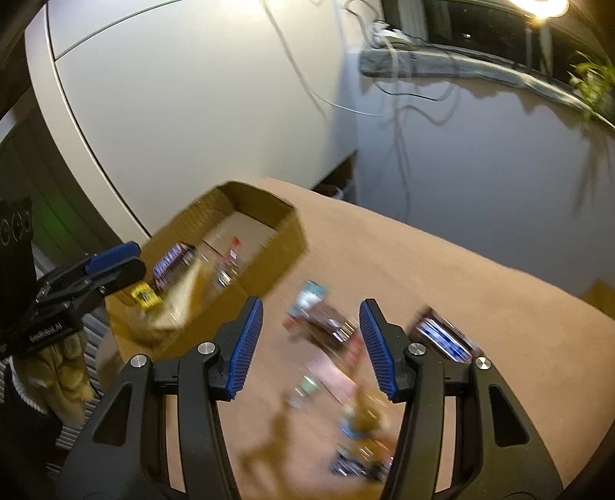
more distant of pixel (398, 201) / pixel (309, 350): pixel (398, 201)
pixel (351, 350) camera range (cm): 20.5
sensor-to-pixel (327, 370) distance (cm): 19.4
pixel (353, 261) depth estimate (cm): 27.1
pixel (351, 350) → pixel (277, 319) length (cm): 8.4
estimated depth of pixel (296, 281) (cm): 27.0
